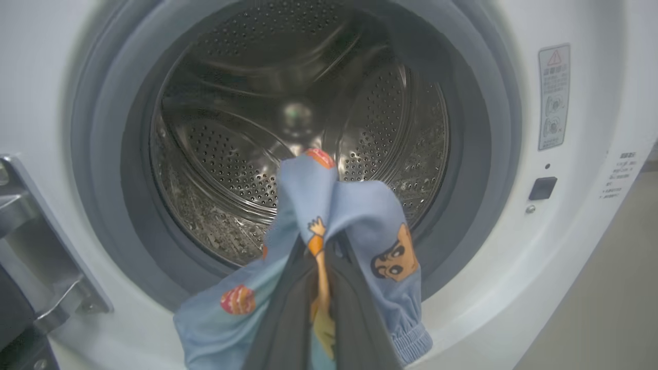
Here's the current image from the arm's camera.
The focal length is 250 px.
Input: between the steel drum at pixel (288, 129) and the grey-blue gasket at pixel (467, 169) which is further from camera
Output: the steel drum
Input: farther from camera: pixel (206, 115) than pixel (77, 182)?
Output: yes
Input: Is it pixel (360, 176) or pixel (528, 254) that's farther from the camera?
Output: pixel (360, 176)
Input: the depth at pixel (489, 284)?
Output: 267mm
